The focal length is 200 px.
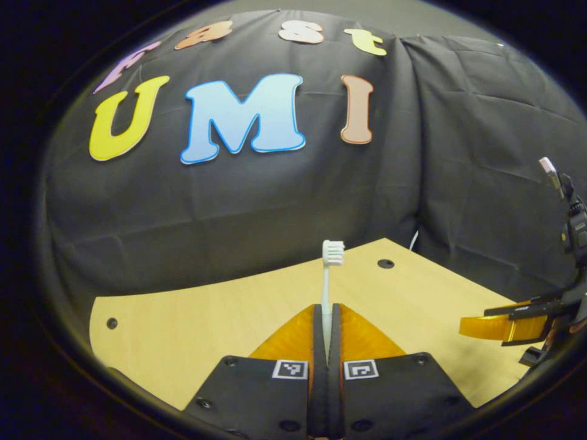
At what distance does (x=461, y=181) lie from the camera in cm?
55.4

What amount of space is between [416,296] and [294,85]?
813 millimetres

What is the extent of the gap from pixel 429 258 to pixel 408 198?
0.35m

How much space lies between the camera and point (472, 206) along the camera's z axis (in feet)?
1.74

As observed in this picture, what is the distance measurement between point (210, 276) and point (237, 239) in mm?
186

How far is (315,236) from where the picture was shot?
68.6 cm

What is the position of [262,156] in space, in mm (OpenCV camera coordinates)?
(-97, -213, 554)

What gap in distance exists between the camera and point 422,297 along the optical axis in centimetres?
39.7

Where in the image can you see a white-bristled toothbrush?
(327,287)

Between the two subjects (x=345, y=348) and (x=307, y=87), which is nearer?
(x=345, y=348)

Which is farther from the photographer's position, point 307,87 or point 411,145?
point 411,145

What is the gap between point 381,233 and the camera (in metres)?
0.78

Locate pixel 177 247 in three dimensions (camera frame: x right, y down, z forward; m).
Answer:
(-0.379, 0.093, 0.549)

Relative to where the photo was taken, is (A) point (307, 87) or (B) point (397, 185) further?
(B) point (397, 185)

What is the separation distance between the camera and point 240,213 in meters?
0.59

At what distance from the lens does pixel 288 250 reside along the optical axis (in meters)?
0.67

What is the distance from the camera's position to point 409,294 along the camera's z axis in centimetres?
42.4

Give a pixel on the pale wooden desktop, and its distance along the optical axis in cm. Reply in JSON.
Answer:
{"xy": [192, 318], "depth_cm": 39.6}

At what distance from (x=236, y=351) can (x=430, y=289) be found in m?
0.53
